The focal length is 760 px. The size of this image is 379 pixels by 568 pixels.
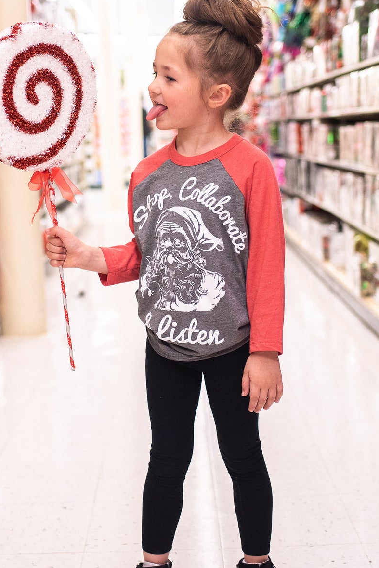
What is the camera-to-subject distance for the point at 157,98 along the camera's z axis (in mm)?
1494

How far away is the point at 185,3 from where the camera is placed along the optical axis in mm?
1505

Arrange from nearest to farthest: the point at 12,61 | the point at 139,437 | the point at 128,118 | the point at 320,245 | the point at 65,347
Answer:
the point at 12,61
the point at 139,437
the point at 65,347
the point at 320,245
the point at 128,118

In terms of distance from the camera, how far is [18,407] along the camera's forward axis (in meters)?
3.00

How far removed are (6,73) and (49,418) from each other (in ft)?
5.51

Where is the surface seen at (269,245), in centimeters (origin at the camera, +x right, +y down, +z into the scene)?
(15, -7, 147)

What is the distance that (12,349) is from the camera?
149 inches

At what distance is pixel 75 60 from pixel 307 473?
1.49 meters

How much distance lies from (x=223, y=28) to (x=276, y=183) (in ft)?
1.06

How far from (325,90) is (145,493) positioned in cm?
399

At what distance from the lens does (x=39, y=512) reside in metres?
2.18

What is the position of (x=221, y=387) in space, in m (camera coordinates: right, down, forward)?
(0.06, 0.21, 1.55)

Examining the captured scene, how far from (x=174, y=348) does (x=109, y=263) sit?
24 centimetres

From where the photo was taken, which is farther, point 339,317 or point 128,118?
point 128,118

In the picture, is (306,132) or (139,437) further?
(306,132)

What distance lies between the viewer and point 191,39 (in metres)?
1.46

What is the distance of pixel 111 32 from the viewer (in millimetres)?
9877

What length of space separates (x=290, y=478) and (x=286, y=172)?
4.98m

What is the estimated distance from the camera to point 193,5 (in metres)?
1.47

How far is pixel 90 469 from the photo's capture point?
96.2 inches

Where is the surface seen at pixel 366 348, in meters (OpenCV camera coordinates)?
(0.85, 0.30, 3.74)

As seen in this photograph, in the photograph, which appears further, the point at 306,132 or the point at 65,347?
the point at 306,132

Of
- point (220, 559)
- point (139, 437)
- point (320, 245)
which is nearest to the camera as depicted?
point (220, 559)
